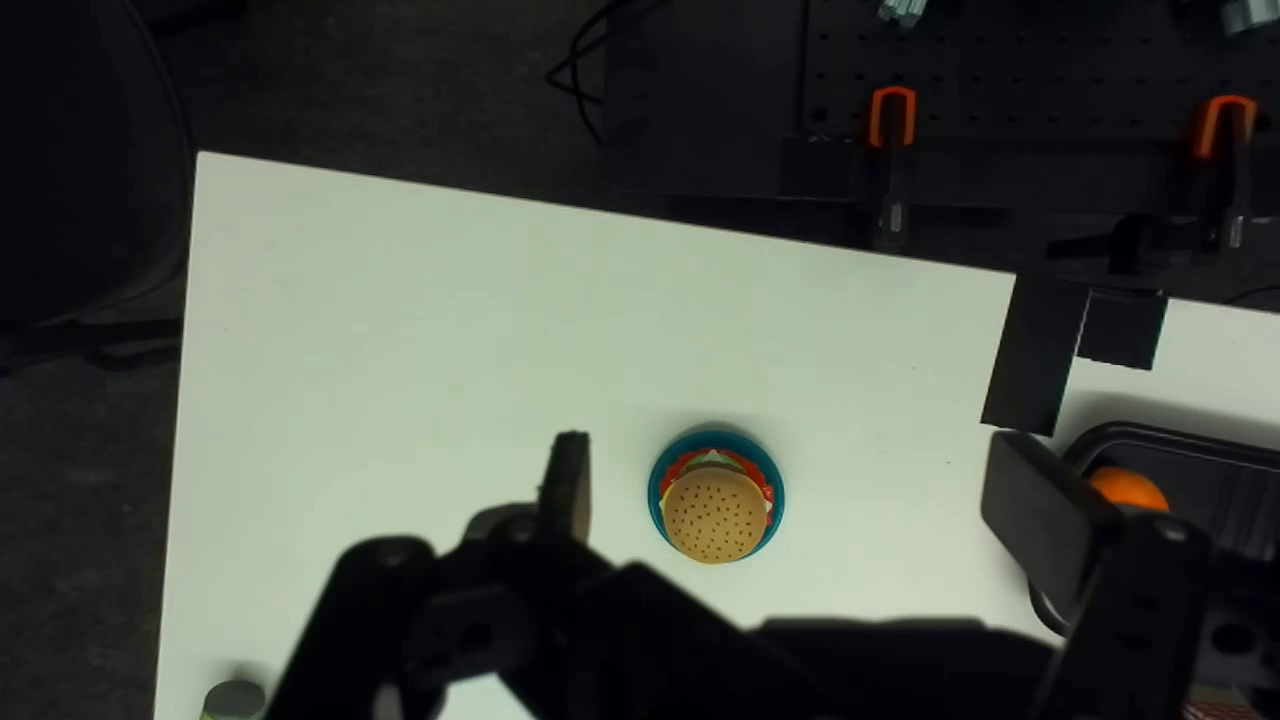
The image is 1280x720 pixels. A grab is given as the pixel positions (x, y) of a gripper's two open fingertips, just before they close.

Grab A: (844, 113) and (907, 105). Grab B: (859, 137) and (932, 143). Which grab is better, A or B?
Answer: B

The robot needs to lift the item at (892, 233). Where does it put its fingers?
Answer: [[860, 173], [918, 173]]

